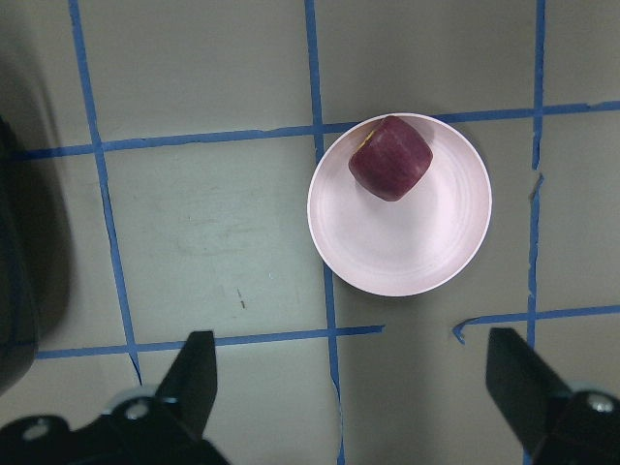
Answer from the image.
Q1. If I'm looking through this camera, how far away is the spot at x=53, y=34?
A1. That's 457 millimeters.

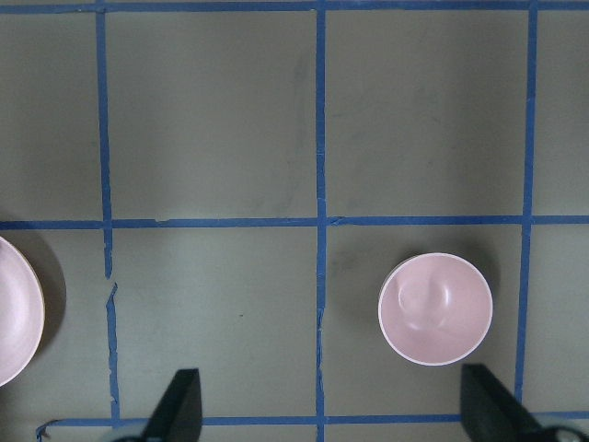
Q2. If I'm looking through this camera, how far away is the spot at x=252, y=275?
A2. That's 488 millimeters.

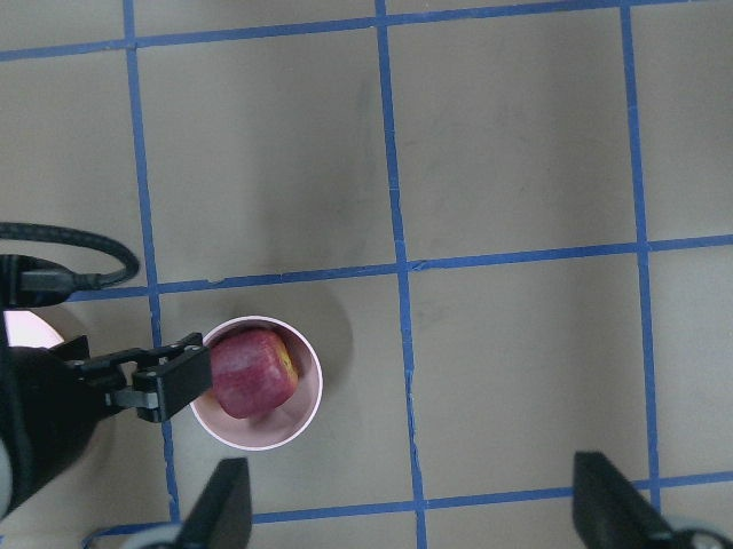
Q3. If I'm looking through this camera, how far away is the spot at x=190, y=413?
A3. That's 521 millimeters.

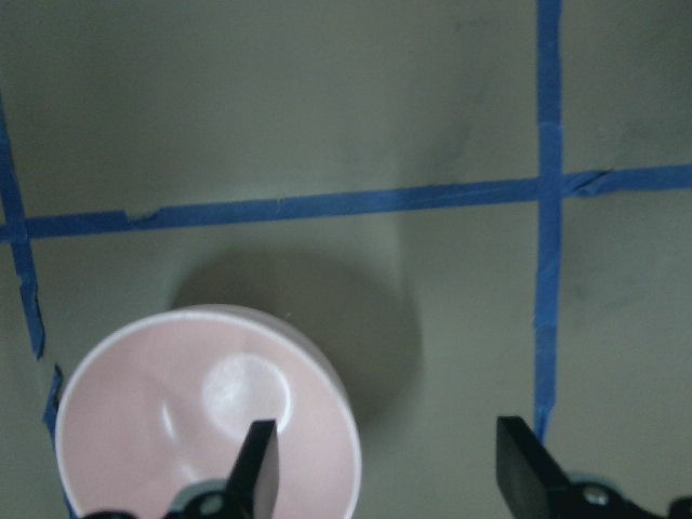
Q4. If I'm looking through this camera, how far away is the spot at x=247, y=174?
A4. That's 222 millimeters.

